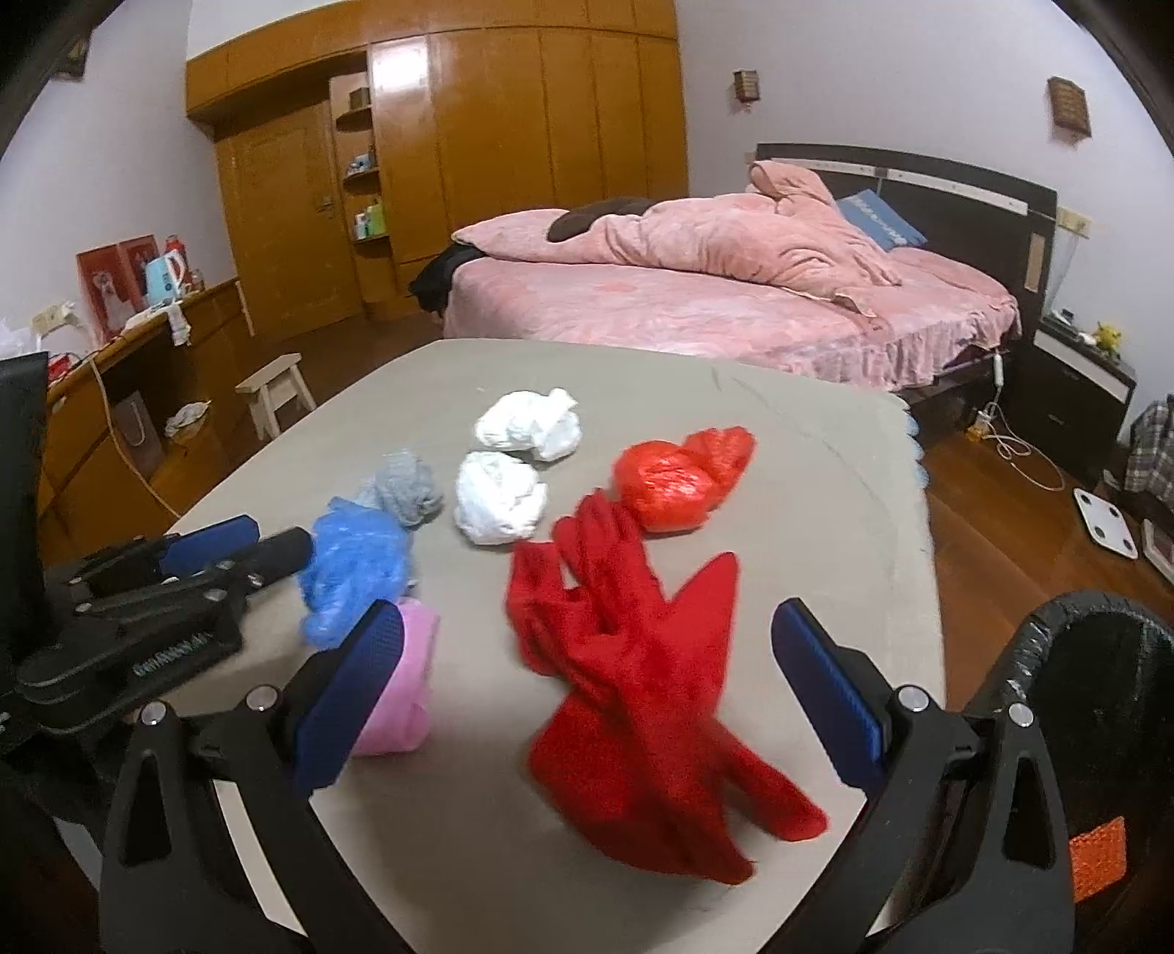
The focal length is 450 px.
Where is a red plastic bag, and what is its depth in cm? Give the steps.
Pixel: (670, 485)
Opposite edges: (681, 446), (697, 526)
Size in pixels = sqrt((697 - 681)^2 + (526 - 446)^2) = 82 px
True size: about 4.4 cm
Distance = focal length * true size / size in pixels = 450 * 4.4 / 82 = 24.1 cm
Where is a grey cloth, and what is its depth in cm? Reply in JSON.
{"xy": [401, 488], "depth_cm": 24.3}
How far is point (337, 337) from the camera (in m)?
2.643
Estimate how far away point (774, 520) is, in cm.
24.9
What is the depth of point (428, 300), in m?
1.703
